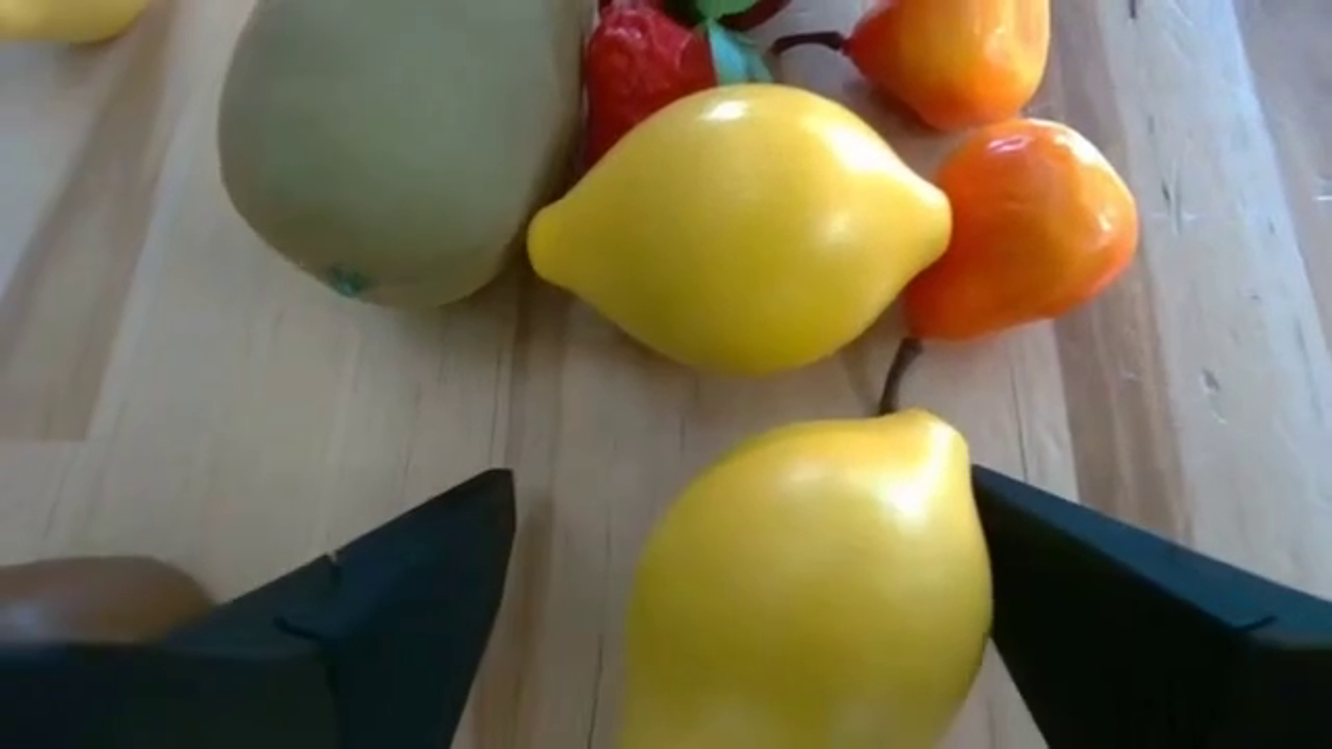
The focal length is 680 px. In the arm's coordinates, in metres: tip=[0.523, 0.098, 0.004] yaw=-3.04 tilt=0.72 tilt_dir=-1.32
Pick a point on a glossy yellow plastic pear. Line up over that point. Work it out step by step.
Glossy yellow plastic pear: pixel (812, 573)
Where the gripper would land: (743, 487)
Offset right in the picture ≈ 0.008 m
Offset up in the picture ≈ -0.016 m
Picture right, in the arm's axes = (cos(yaw), sin(yaw)) = (cos(-3.04), sin(-3.04)) = (-0.995, -0.101)
Picture up, in the arm's axes = (-sin(yaw), cos(yaw)) = (0.101, -0.995)
Move = offset right × picture right + offset up × picture up = 0.008 × (-0.995, -0.101) + (-0.016) × (0.101, -0.995) = (-0.010, 0.015) m
Goal = tip + move = (0.523, 0.098) + (-0.010, 0.015) = (0.513, 0.113) m
Distance to move = √((-0.010)² + 0.015²) = 0.018 m
Lined up already (within 0.02 m)? 0.018 < 0.02, so yes
